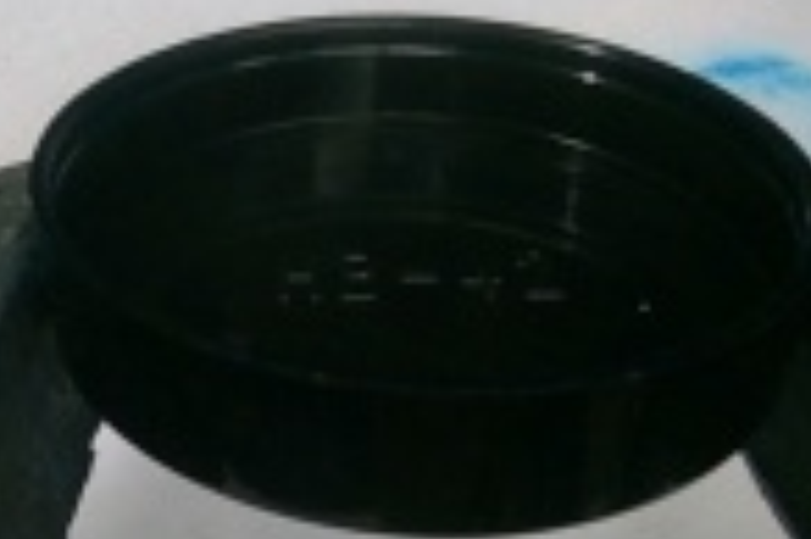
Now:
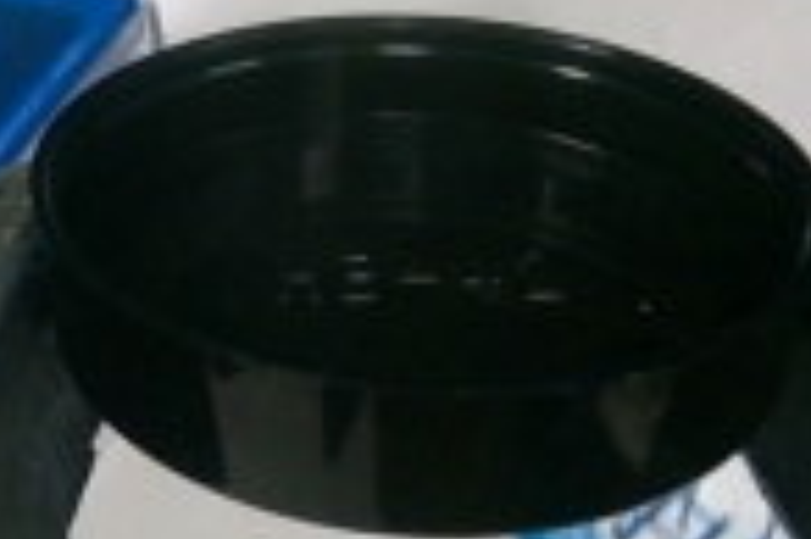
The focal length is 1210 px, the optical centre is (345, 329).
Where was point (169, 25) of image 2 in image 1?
out of view
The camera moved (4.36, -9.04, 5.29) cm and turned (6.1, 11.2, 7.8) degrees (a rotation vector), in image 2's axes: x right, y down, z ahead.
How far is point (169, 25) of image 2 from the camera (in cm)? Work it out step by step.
Match in image 1: out of view, so can't triangulate
Depth by eye ≈ 24.3 cm
